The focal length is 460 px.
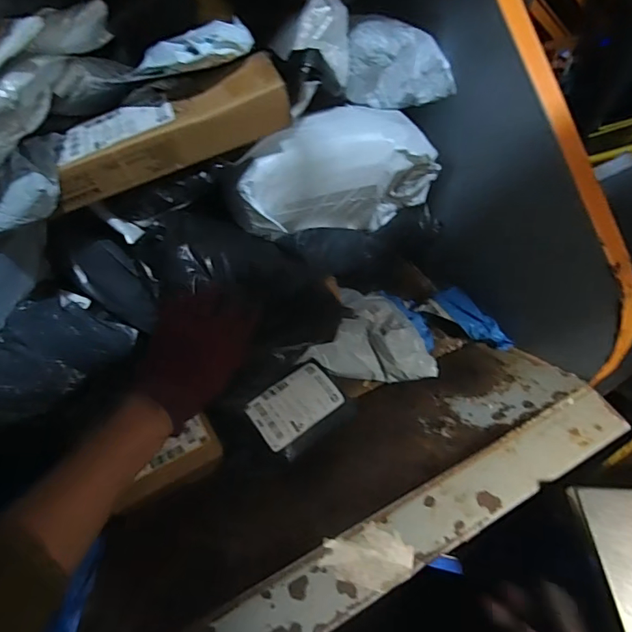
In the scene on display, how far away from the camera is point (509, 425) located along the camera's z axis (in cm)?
60.8

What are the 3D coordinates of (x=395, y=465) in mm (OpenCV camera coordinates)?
(95, 182, 566)

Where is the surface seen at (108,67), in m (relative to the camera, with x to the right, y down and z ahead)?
(-0.230, -0.273, 0.492)

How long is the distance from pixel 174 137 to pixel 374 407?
1.463 ft

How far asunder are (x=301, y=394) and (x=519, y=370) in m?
0.328

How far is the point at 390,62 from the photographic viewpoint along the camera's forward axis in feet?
2.060

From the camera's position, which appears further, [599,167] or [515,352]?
[599,167]

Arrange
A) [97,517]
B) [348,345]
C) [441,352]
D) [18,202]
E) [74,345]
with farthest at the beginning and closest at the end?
[441,352], [348,345], [74,345], [18,202], [97,517]

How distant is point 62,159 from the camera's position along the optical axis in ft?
1.476

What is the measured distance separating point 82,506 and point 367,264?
53.4 cm

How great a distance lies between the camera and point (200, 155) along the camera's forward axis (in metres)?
0.480

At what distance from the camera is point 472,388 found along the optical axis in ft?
2.230

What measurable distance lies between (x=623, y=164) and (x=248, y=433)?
1240 mm

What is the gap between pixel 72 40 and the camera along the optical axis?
44.3 centimetres

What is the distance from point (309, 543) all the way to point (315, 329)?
9.34 inches

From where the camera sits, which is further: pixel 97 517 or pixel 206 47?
pixel 206 47

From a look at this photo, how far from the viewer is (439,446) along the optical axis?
1.947 ft

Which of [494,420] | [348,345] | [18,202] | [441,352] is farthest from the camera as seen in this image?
[441,352]

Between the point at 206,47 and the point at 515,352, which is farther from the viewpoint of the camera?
the point at 515,352

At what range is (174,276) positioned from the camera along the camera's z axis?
19.72 inches

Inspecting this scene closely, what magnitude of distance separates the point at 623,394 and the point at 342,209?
5.382 feet

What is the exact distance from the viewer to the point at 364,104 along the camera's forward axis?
0.656 m

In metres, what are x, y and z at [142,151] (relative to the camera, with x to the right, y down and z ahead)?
(-0.174, -0.165, 0.449)
